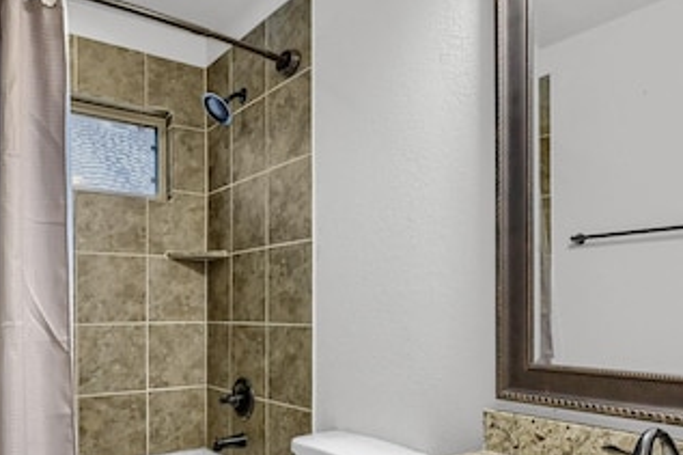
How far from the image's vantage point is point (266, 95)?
90.3 inches

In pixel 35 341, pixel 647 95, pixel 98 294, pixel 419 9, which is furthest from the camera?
pixel 98 294

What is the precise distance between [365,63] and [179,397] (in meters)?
1.62

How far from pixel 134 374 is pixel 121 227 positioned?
646 millimetres

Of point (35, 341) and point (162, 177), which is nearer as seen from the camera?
point (35, 341)

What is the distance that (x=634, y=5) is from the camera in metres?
1.24

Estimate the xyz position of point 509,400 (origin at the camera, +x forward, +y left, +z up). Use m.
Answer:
(1.28, -0.38, -0.41)

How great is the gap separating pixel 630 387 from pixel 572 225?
357 millimetres

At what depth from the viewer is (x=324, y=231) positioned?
1.94 m

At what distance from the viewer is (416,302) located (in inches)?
61.7

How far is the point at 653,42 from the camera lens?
1196 millimetres

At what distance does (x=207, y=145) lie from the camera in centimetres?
266

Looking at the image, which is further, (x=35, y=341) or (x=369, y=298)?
(x=369, y=298)

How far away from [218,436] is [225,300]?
24.6 inches

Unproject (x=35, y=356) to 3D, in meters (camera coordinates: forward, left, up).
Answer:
(1.40, 0.85, -0.36)

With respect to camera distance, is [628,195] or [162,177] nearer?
[628,195]

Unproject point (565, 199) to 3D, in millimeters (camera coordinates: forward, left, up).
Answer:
(1282, -477, 46)

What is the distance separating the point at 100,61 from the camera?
7.83 ft

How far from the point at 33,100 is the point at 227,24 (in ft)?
3.97

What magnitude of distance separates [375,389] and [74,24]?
1.93 m

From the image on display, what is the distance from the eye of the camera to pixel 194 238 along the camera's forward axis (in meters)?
2.57

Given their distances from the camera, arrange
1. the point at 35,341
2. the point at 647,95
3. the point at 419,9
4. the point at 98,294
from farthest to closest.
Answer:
1. the point at 98,294
2. the point at 419,9
3. the point at 35,341
4. the point at 647,95

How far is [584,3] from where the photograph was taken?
1310mm
